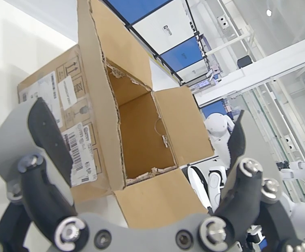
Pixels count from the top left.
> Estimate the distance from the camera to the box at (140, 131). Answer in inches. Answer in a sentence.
I'd say 22.8 inches.
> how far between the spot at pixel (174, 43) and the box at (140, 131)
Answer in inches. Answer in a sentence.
They're about 151.8 inches apart.
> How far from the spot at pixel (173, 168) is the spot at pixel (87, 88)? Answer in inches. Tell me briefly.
Around 12.5 inches.
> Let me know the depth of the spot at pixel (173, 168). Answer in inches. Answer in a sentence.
That's 19.6 inches.
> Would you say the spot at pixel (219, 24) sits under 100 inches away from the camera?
no
